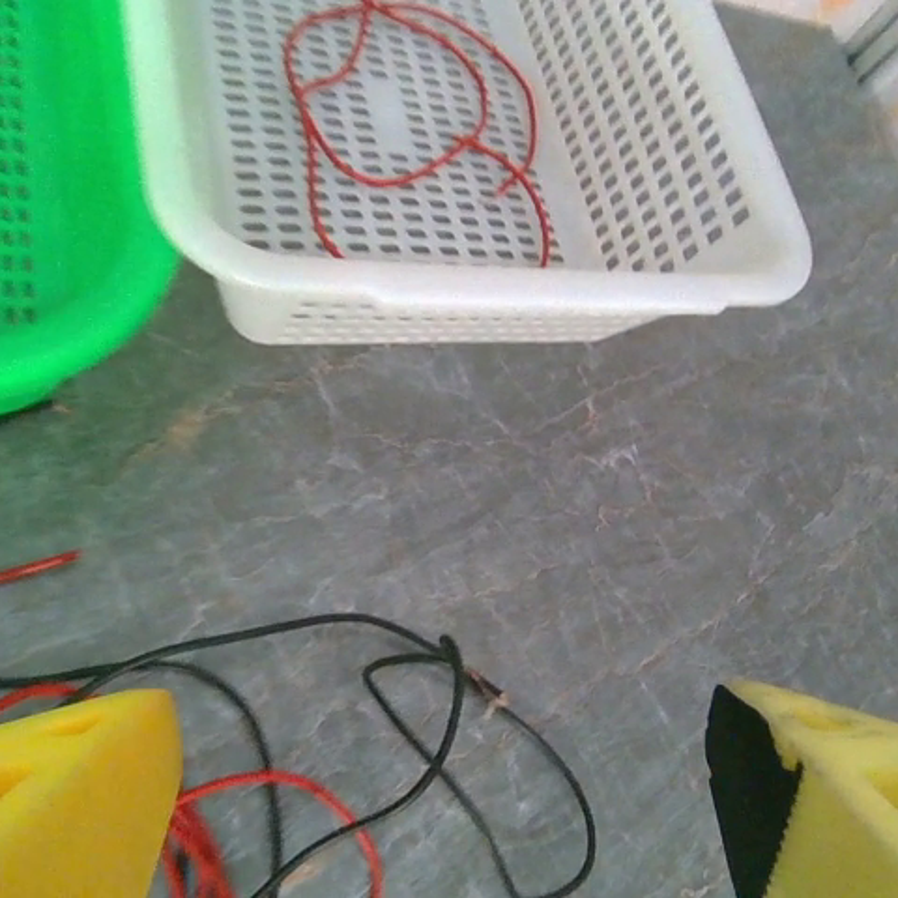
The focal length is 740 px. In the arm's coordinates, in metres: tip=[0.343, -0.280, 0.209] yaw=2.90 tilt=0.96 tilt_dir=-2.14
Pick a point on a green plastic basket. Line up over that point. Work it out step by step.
Green plastic basket: pixel (2, 251)
Going straight down, the gripper lands at: (221, 767)
Offset right in the picture: about -0.107 m
Offset up in the picture: about 0.186 m
Picture right, in the arm's axes = (cos(yaw), sin(yaw)) = (cos(2.90), sin(2.90)) = (-0.971, 0.239)
Picture up, in the arm's axes = (-sin(yaw), cos(yaw)) = (-0.239, -0.971)
Move = offset right * picture right + offset up * picture up = -0.107 * (-0.971, 0.239) + 0.186 * (-0.239, -0.971) = (0.059, -0.206) m
Goal = tip + move = (0.343, -0.280) + (0.059, -0.206) = (0.402, -0.486) m
Distance to move = sqrt(0.059^2 + (-0.206)^2) = 0.214 m
Lined up before moving (within 0.02 m)? 0.214 >= 0.02, so no
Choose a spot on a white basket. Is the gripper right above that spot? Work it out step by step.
White basket: pixel (659, 178)
Going straight down, the gripper lands at: (221, 767)
Offset right in the picture: about 0.173 m
Offset up in the picture: about 0.267 m
Picture right, in the arm's axes = (cos(yaw), sin(yaw)) = (cos(2.90), sin(2.90)) = (-0.971, 0.239)
Picture up, in the arm's axes = (-sin(yaw), cos(yaw)) = (-0.239, -0.971)
Move = offset right * picture right + offset up * picture up = 0.173 * (-0.971, 0.239) + 0.267 * (-0.239, -0.971) = (-0.232, -0.218) m
Goal = tip + move = (0.343, -0.280) + (-0.232, -0.218) = (0.111, -0.498) m
Distance to move = sqrt((-0.232)^2 + (-0.218)^2) = 0.318 m
Lined up (within 0.02 m)? 0.318 >= 0.02, so no
